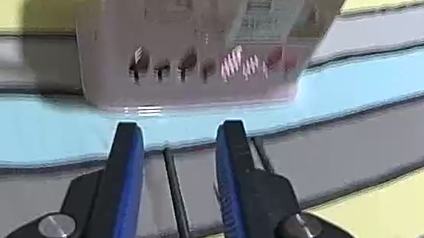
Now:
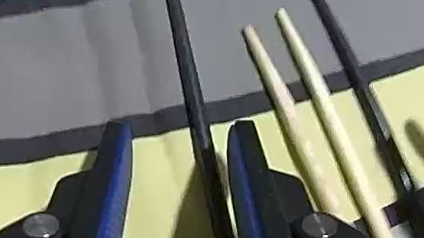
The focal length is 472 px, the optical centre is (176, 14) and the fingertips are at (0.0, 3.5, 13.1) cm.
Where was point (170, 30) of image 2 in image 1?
[168, 185]
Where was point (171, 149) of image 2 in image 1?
out of view
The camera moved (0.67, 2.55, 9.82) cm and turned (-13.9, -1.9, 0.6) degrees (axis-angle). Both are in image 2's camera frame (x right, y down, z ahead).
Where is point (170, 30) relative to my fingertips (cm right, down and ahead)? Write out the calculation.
Match in image 1: (168, 185)
Lens distortion: too large to triangulate
Depth by eye ≈ 15.8 cm
Right of the camera = (x - centre x) × depth / focal length = (170 - 176) × 15.8 / 472 = -0.2 cm
Down from the camera = (y - centre y) × depth / focal length = (30 - 14) × 15.8 / 472 = 0.5 cm
From the fingertips = (right, down, depth) - fingertips = (-0.2, 0.5, 15.8) - (0.0, 3.5, 13.1) = (-0.2, -3.0, 2.7) cm
Between the fingers? no
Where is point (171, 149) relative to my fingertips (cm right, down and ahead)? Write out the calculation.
Match in image 1: out of view, so can't triangulate
Depth by eye ≈ 13.5 cm
Right of the camera ≈ -0.2 cm
Down from the camera ≈ 4.0 cm
From the fingertips = (right, down, depth) - fingertips = (-0.2, 4.0, 13.5) - (0.0, 3.5, 13.1) = (-0.2, 0.5, 0.4) cm
Between the fingers? yes
